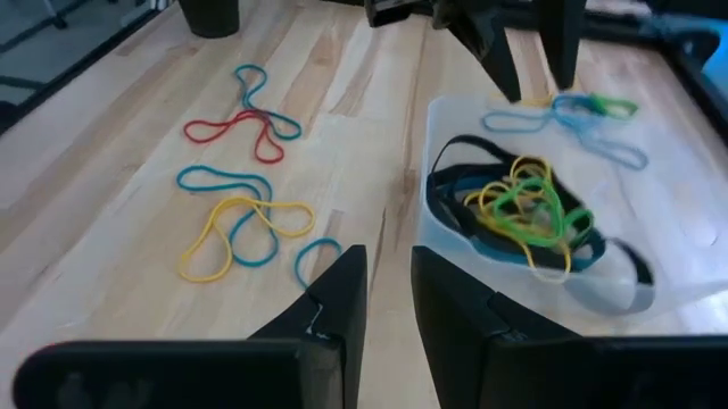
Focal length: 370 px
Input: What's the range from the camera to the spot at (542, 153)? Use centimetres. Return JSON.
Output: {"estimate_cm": 37.9}
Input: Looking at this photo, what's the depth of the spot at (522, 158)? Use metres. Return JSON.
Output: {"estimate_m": 0.301}
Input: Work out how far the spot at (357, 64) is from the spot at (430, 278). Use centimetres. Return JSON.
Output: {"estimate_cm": 42.7}
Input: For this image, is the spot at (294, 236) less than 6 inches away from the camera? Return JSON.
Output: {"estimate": false}
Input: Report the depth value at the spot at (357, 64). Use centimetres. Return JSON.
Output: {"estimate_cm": 46.6}
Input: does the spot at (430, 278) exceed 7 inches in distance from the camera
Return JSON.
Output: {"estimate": false}
